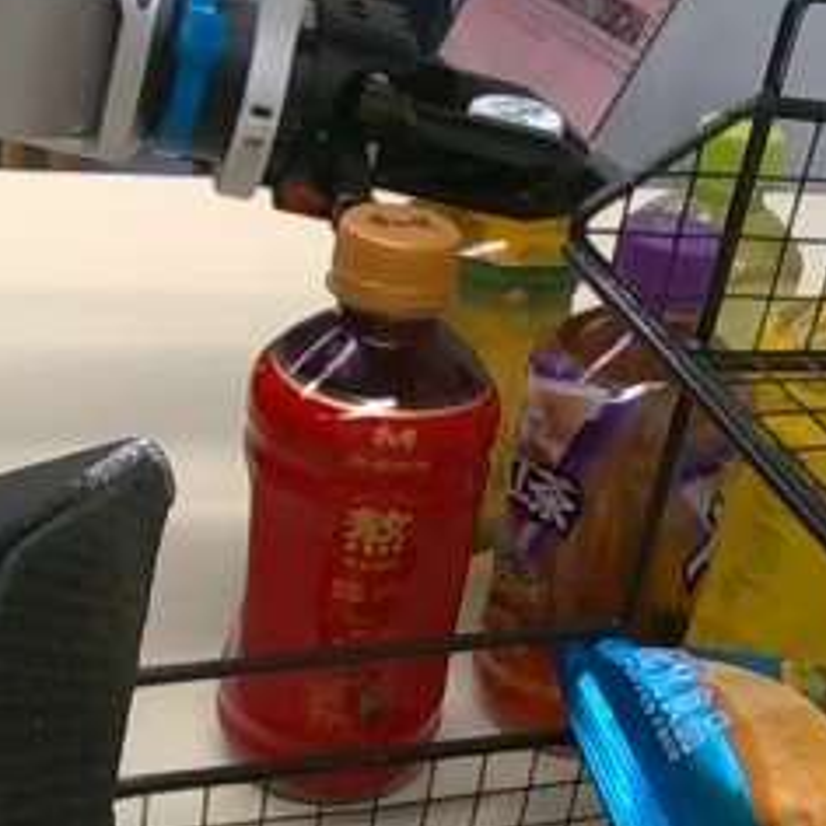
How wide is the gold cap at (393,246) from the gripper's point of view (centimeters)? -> Probably around 2.8 centimeters.
